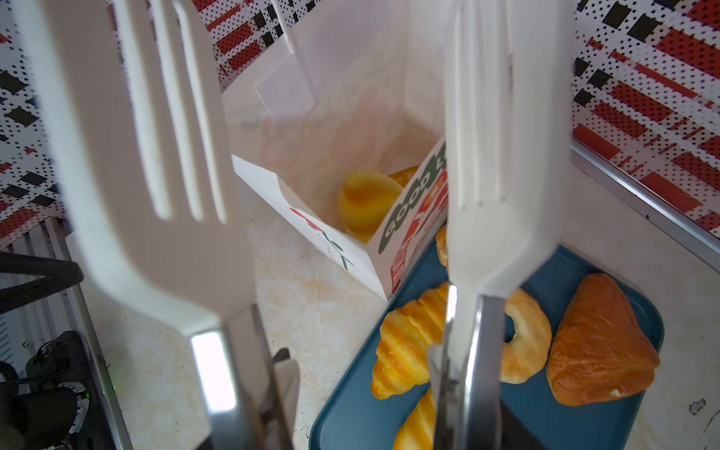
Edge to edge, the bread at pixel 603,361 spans 0.107m.
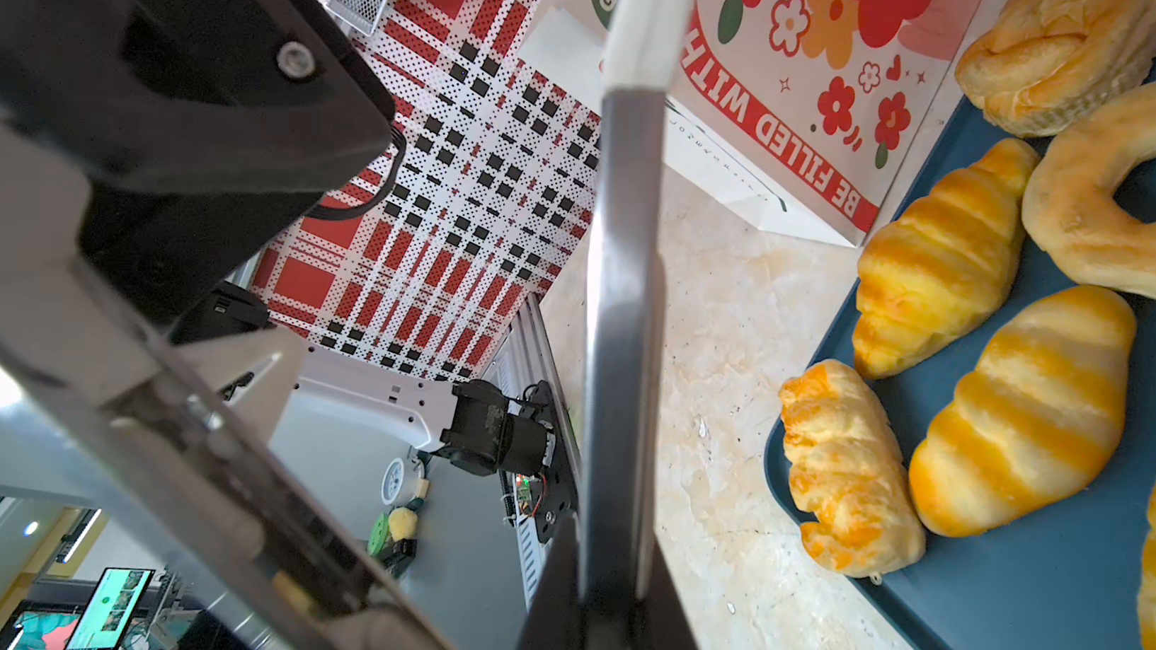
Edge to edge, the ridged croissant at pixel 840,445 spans 0.062m.
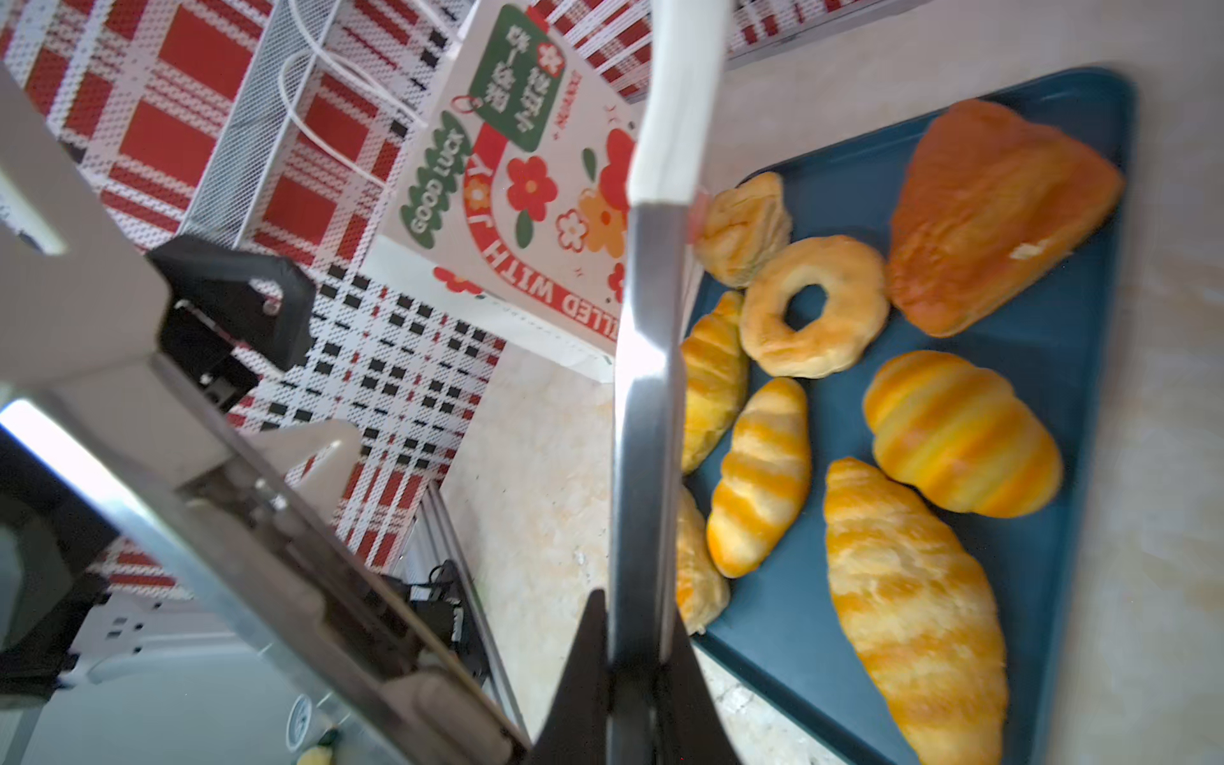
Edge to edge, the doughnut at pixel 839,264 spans 0.098m.
